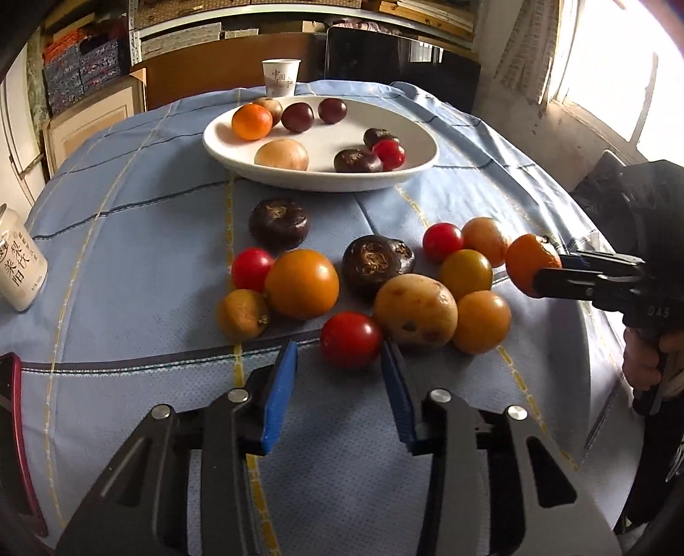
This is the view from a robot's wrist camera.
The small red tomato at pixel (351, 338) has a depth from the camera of 11.7 centimetres.
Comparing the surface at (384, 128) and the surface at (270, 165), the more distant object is the surface at (384, 128).
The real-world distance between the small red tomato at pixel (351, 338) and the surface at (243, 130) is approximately 25.3 centimetres.
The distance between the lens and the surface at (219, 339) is 13.4 centimetres.
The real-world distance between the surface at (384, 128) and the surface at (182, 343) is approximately 34.2 centimetres.
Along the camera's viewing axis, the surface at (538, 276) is 12.9 centimetres out.
